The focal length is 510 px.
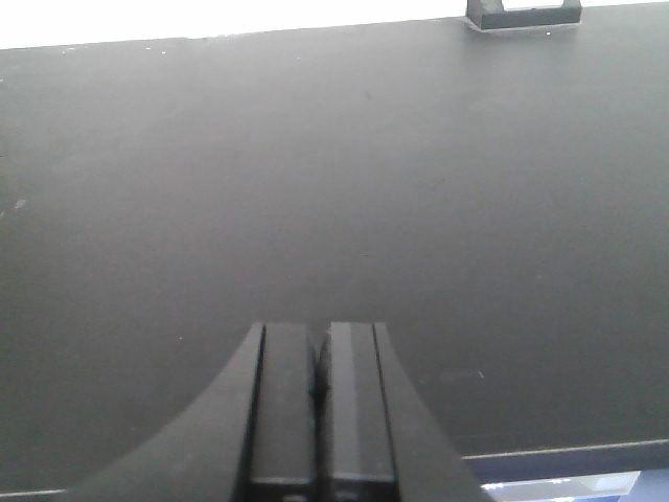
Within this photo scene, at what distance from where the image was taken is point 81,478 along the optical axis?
0.243m

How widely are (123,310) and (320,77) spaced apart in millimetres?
416

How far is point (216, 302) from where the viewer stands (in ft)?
1.080

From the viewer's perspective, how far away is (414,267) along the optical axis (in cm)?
34.6

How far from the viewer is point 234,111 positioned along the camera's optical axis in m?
0.578

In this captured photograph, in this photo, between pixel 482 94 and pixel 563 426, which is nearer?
pixel 563 426

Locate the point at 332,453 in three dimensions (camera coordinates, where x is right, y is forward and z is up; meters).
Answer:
(0.002, 0.076, -0.033)

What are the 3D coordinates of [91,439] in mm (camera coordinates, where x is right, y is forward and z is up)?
(-112, 252, -102)

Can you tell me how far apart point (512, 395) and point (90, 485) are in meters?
0.239

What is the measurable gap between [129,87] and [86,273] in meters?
0.369

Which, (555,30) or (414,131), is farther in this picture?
(555,30)

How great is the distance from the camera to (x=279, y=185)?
1.448 ft

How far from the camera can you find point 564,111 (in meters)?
0.520

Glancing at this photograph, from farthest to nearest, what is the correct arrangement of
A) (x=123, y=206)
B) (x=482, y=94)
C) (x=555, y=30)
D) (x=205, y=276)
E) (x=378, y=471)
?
(x=555, y=30)
(x=482, y=94)
(x=123, y=206)
(x=205, y=276)
(x=378, y=471)

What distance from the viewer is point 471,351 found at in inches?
11.20

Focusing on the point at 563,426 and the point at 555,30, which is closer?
the point at 563,426

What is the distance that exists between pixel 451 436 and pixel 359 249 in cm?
14.8

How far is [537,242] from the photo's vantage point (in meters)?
0.359

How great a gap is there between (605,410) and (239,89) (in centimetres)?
51.8

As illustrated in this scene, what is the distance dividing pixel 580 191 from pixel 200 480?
0.407 metres

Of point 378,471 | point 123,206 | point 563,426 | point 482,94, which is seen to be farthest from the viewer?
point 482,94

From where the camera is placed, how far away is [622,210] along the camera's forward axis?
38.3cm

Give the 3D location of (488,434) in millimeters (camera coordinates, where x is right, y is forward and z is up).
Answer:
(79, 246, -98)
